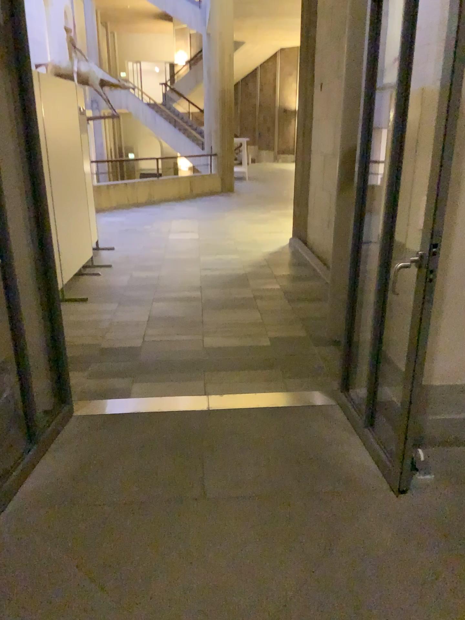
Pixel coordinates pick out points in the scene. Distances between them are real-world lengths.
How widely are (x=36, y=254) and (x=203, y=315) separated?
1.97 m

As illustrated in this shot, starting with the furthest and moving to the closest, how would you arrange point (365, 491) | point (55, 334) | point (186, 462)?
1. point (55, 334)
2. point (186, 462)
3. point (365, 491)

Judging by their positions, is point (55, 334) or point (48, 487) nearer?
point (48, 487)

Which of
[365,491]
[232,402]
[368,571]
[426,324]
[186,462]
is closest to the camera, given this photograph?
[368,571]

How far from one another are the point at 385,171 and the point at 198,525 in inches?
65.6

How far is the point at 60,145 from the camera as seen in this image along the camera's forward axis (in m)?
4.50

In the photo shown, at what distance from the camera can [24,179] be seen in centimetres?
244

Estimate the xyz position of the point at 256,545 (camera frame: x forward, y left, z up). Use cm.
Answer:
(197, -10, -92)

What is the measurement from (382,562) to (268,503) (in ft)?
1.66

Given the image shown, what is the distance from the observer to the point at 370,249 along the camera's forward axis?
2.48 meters

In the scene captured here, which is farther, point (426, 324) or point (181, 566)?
point (426, 324)

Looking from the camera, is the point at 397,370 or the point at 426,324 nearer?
the point at 426,324

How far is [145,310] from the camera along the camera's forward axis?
4488 mm

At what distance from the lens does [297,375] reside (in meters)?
3.30

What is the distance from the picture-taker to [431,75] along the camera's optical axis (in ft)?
5.81

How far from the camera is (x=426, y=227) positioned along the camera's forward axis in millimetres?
1883

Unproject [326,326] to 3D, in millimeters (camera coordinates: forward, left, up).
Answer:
(3941, -729, -182)

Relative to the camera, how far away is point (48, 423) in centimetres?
267

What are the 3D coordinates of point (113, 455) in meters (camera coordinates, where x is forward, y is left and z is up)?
(2.51, 0.57, -0.74)

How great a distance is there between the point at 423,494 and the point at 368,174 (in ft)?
4.75

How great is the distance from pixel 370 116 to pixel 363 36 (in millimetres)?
373

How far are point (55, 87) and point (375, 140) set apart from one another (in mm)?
3380

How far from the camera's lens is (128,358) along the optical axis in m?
3.55
